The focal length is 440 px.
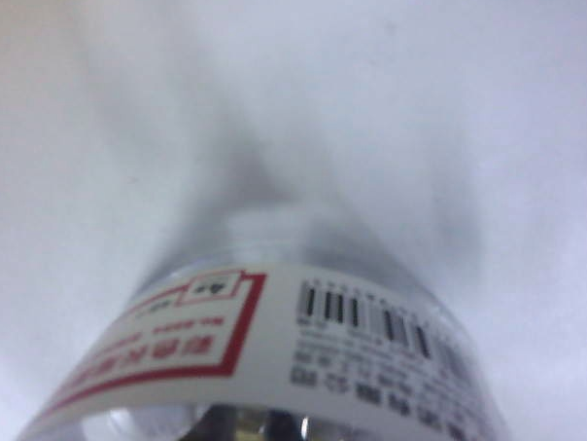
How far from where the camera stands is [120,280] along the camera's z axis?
102mm

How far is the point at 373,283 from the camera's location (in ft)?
0.299

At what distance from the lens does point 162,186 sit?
9.1 cm

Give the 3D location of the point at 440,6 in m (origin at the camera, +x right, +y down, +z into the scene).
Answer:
(0.024, -0.036, 0.074)

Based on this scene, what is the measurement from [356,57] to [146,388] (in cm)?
6.6

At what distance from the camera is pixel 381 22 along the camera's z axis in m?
0.076

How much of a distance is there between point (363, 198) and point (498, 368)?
5.0 centimetres

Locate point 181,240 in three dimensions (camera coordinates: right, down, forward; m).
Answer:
(-0.024, 0.004, 0.096)

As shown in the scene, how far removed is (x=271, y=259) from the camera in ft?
0.311

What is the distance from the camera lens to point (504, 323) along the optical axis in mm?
94

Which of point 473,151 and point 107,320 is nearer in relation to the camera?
point 473,151

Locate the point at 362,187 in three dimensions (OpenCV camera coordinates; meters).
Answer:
(0.014, -0.007, 0.087)

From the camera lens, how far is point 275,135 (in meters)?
0.085

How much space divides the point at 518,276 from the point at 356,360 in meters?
0.040

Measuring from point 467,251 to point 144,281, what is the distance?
71 mm

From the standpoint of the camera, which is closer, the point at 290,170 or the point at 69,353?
the point at 290,170

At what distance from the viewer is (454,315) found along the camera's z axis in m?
0.095

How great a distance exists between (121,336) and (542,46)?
92 mm

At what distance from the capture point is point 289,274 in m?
0.089

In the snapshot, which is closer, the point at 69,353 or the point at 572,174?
the point at 572,174

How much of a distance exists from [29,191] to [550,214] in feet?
0.348
